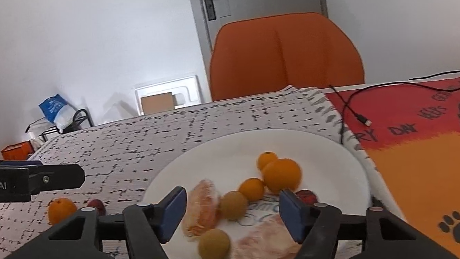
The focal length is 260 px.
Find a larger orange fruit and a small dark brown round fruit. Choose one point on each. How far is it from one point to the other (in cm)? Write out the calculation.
Larger orange fruit: pixel (282, 173), depth ≈ 23.6 cm
Small dark brown round fruit: pixel (213, 248), depth ≈ 18.3 cm
Offset across the image ≈ 7.9 cm
Depth offset = 23.6 - 18.3 = 5.3 cm
Total distance = √(offset across the image² + depth offset²) = √(7.9² + 5.3²) = 9.5 cm
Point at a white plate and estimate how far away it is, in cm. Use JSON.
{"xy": [226, 161], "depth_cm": 29.9}
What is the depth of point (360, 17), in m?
1.12
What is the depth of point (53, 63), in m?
1.68
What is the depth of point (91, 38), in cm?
161.2
